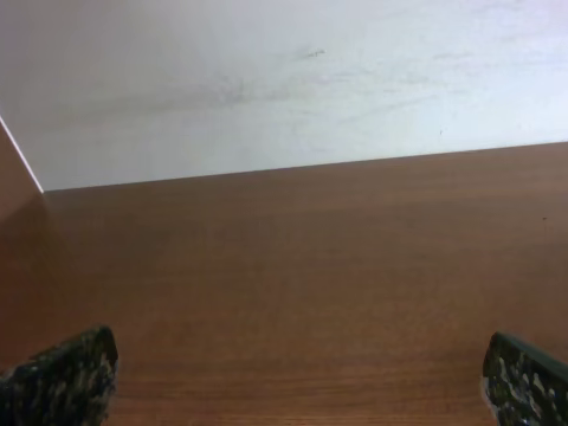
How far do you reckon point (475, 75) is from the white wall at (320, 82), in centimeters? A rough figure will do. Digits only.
22

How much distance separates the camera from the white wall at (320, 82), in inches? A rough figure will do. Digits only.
22

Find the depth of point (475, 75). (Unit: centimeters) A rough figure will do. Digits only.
53

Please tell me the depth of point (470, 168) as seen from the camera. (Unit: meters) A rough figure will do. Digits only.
0.52

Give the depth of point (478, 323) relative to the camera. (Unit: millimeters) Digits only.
297

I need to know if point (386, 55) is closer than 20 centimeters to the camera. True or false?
false

